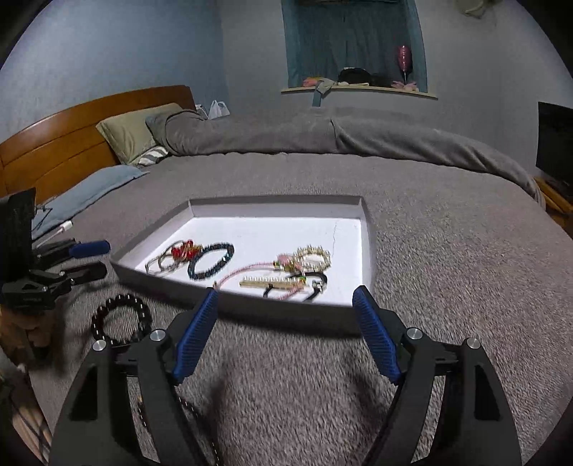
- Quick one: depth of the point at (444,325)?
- ~5.2 inches
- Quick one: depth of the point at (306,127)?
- ~28.5 inches
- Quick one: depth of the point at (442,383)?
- ~3.7 inches
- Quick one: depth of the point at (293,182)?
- ~18.3 inches
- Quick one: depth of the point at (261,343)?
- ~5.9 inches
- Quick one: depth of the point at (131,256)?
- ~9.8 inches
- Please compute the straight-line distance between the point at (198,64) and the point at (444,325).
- ~98.8 inches
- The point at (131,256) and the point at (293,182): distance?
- ~13.5 inches
